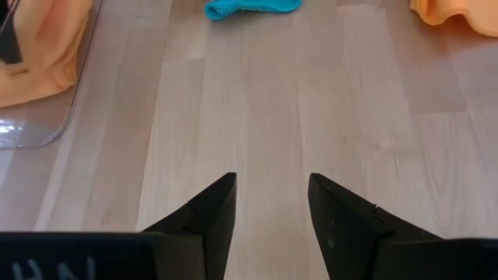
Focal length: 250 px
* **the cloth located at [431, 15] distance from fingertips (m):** 0.245
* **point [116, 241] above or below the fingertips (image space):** below
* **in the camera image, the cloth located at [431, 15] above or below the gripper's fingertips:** above
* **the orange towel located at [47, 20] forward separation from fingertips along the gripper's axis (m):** 0.184
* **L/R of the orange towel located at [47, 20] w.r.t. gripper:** left
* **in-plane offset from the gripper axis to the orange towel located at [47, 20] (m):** 0.218 to the left, 0.085 up
